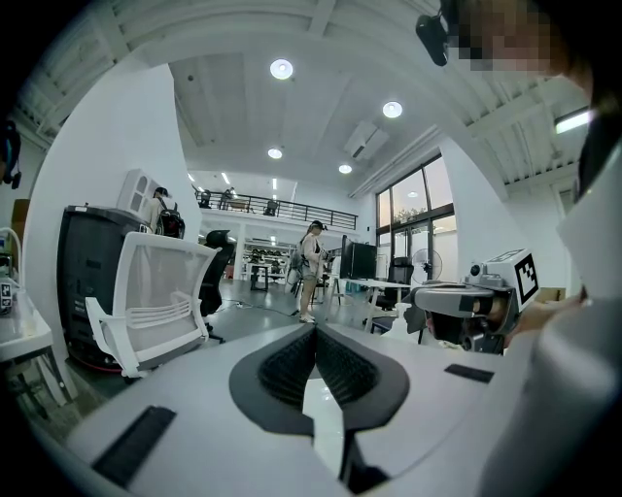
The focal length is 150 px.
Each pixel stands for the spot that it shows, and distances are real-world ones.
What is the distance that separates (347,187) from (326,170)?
1.364 metres

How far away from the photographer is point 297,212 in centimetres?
618.0

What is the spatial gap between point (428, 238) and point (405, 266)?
243.5 cm

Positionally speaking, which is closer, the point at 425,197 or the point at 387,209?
the point at 425,197

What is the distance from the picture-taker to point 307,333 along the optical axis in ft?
0.304

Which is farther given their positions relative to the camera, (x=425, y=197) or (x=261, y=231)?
(x=261, y=231)

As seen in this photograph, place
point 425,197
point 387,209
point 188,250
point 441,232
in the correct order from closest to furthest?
point 188,250, point 441,232, point 425,197, point 387,209

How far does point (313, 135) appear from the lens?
429.1 centimetres

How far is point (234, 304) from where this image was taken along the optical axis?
2.463m

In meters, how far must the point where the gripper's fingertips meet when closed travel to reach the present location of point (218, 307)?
1.469

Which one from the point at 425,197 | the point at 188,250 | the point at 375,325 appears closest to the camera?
the point at 188,250

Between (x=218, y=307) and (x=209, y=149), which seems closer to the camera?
(x=218, y=307)

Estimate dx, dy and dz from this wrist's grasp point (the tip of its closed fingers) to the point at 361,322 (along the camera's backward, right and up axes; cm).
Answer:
(-216.3, 79.3, -115.4)

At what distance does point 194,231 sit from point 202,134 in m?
3.876

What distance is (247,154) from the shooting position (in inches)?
193.43

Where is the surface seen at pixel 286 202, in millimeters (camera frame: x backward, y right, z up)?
(-6021, -1151, 2079)

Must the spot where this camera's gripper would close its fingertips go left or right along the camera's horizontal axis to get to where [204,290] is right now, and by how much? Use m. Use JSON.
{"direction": "left", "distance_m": 0.883}

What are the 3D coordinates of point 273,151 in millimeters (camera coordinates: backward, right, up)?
(-4613, -1428, 3579)

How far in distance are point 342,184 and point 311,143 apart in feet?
7.793

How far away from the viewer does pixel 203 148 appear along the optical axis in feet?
14.249

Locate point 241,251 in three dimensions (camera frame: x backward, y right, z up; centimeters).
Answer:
(-533.3, -276.0, -2.8)

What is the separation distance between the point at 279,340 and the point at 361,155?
6058 mm

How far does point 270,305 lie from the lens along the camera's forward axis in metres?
2.760

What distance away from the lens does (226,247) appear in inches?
51.62

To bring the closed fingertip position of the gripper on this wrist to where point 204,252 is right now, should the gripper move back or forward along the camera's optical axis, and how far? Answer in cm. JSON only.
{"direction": "forward", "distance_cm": 49.9}

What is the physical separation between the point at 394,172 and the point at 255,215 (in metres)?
5.396

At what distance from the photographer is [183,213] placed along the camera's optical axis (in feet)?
8.814
